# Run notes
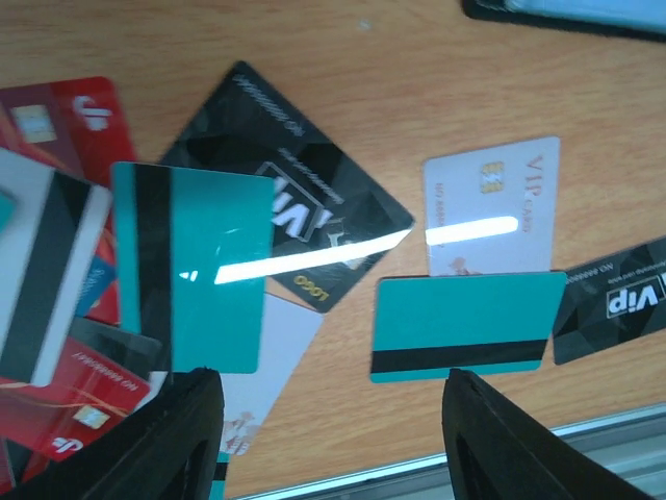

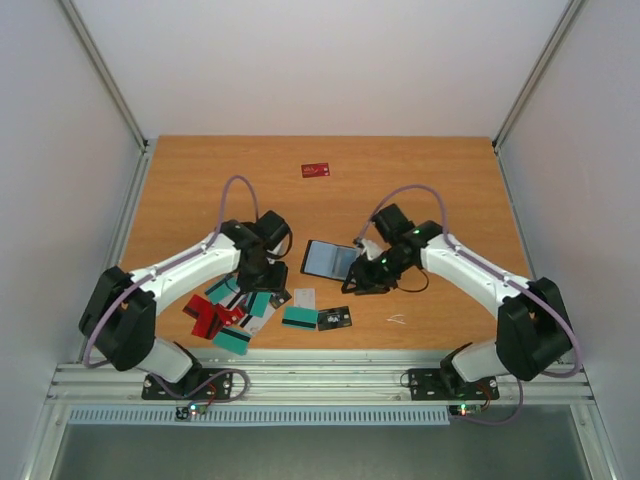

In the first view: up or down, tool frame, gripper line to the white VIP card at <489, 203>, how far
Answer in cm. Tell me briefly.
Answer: The white VIP card at <489, 203> is 1.8 cm up.
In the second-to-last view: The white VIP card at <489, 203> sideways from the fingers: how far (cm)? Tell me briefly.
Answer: Roughly 6.0 cm to the right.
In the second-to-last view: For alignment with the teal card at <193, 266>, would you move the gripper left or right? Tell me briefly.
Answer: That's left.
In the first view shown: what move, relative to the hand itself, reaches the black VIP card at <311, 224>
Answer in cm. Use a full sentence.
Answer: The black VIP card at <311, 224> is 0.8 cm to the left, 1.4 cm up and 6.8 cm forward.
